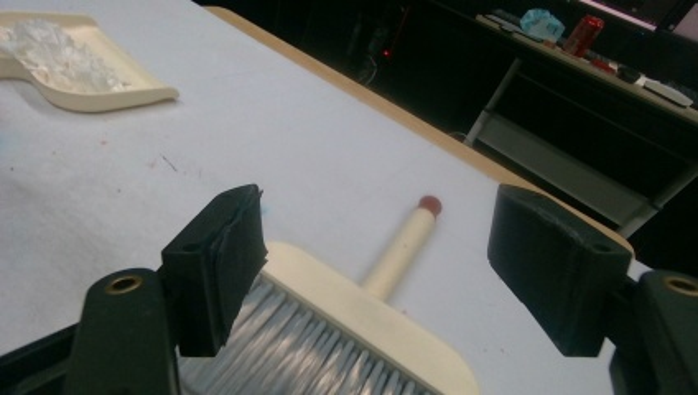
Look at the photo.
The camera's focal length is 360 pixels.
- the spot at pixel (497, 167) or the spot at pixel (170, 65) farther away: spot at pixel (497, 167)
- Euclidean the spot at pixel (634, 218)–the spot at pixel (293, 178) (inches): 64.2
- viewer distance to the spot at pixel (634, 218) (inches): 56.0
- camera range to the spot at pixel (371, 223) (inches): 12.2
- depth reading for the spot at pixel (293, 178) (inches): 12.7
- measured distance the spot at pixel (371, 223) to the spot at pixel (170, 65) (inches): 12.0
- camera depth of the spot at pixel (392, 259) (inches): 10.1
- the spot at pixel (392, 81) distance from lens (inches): 79.3
